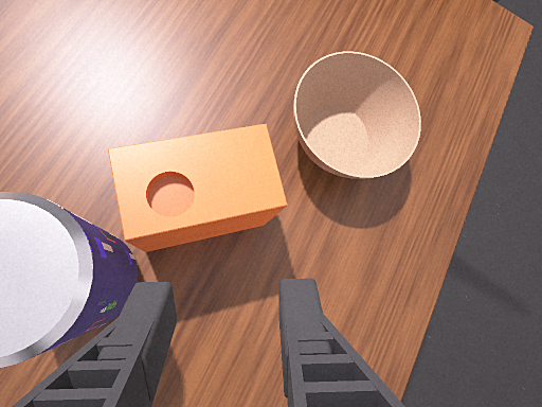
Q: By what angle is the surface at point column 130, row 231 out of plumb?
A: 90°
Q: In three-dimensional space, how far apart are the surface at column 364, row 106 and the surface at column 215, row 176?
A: 16.8 centimeters
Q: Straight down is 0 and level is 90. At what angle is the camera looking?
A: 16°
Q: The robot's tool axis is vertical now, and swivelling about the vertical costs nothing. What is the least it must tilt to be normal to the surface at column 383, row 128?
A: 63°
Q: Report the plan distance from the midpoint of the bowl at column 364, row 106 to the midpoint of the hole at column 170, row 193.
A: 14.7 centimeters
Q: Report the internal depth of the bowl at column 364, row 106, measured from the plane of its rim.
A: 4.6 centimeters
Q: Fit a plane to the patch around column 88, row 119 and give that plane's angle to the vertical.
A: 90°
